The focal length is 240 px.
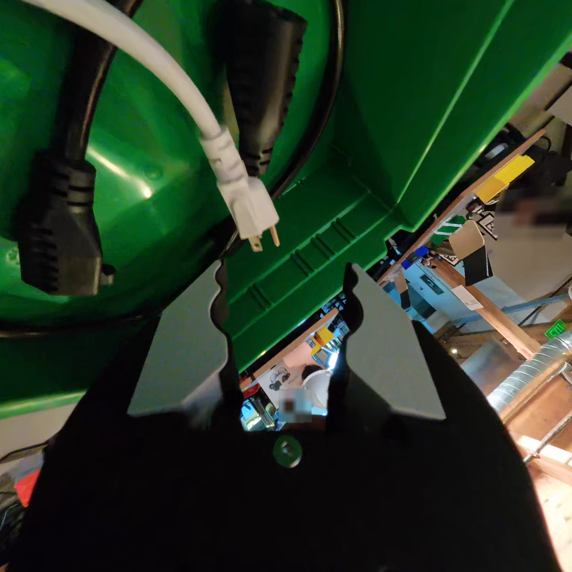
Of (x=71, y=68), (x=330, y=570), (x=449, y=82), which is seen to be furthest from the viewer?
(x=449, y=82)

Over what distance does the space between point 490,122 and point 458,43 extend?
1.47 inches

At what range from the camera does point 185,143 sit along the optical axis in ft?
0.424

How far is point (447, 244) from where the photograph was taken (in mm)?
2568

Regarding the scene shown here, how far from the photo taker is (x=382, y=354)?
3.01 inches

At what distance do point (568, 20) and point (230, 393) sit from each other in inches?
6.48

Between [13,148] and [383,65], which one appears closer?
[13,148]

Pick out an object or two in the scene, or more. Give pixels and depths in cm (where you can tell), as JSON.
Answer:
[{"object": "green bin", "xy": [402, 130], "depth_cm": 14.9}, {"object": "metal duct", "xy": [532, 368], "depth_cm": 300.3}, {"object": "black plug", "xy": [58, 235], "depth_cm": 10.1}, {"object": "white power cord", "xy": [173, 80]}, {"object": "white plug", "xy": [250, 207], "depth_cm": 13.1}]

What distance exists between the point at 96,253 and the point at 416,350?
0.142 metres

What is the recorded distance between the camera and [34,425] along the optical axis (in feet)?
0.845

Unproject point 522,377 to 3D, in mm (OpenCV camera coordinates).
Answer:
(2941, 1140, 2985)

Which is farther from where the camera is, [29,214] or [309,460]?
[29,214]

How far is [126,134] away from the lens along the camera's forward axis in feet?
0.358

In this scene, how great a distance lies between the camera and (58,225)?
99 millimetres

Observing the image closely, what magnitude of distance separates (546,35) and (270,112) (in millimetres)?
102

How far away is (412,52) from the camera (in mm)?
117

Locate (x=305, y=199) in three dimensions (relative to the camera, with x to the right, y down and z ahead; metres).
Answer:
(0.018, -0.079, 0.218)

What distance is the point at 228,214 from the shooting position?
196 mm
